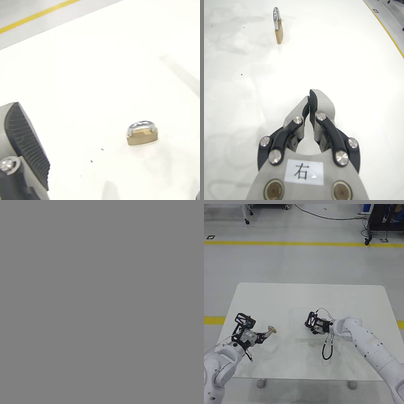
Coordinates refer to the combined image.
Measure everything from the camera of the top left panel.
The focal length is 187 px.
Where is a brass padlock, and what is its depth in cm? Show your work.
Location: (141, 134)
Endpoints: (126, 136), (157, 129)
Span in the image = sqrt((157 - 126)^2 + (136 - 129)^2) = 32 px
True span ≈ 4.0 cm
Depth = focal length * true span / span in the image = 187 * 4.0 / 32 = 23.4 cm
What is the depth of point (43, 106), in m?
0.34
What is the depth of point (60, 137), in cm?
30.3
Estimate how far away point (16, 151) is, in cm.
8.6
